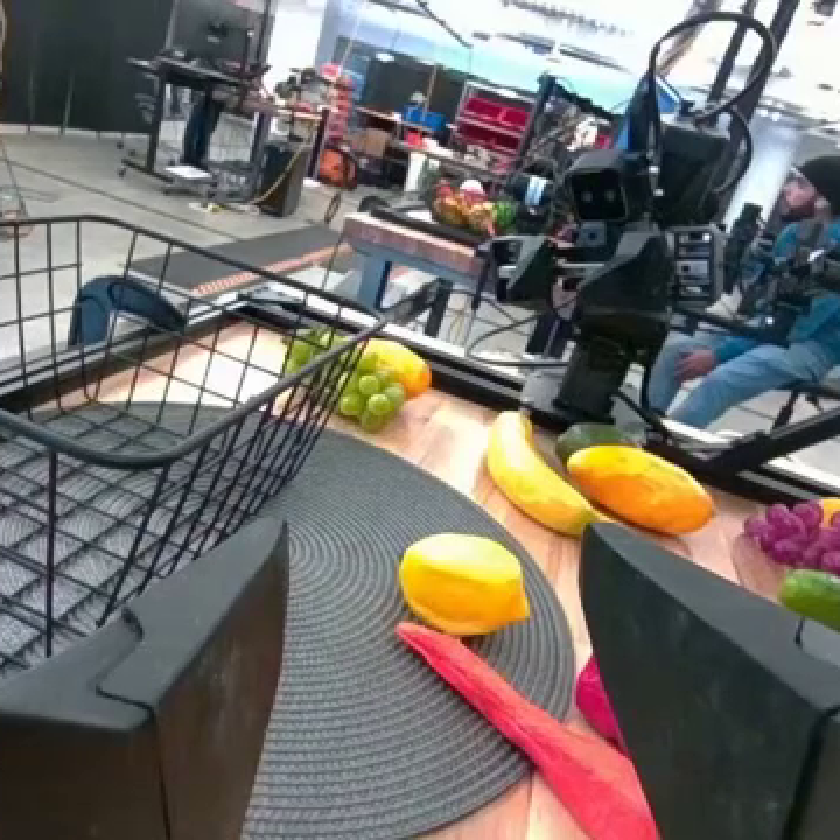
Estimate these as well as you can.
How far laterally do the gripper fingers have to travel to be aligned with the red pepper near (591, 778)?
3.1 inches to the right
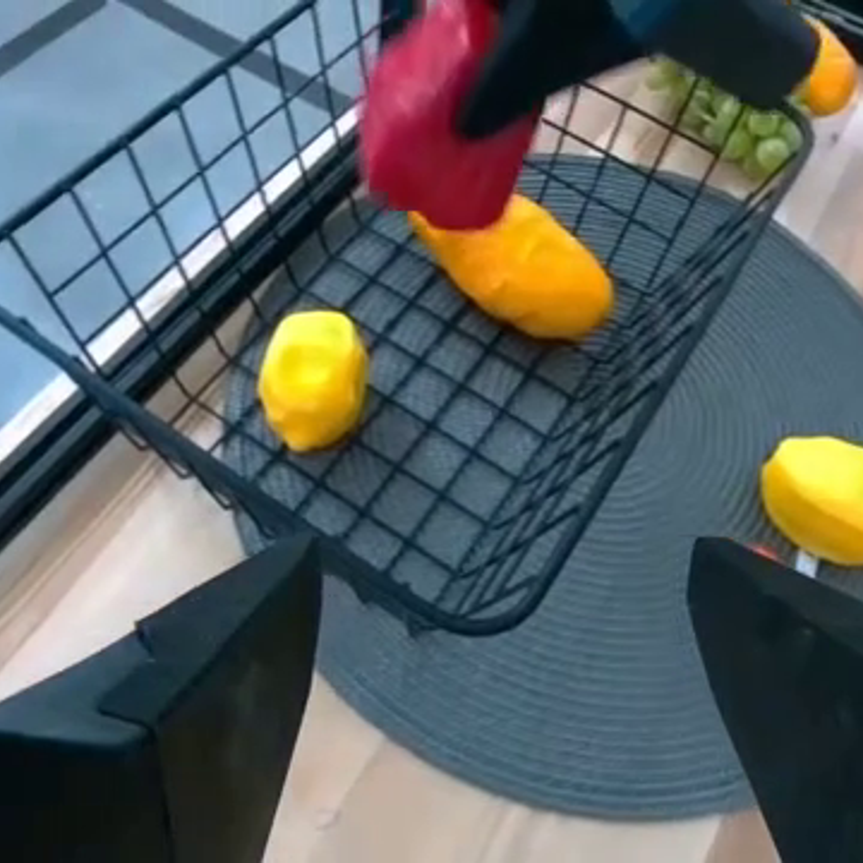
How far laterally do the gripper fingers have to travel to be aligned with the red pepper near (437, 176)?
0.6 inches to the left
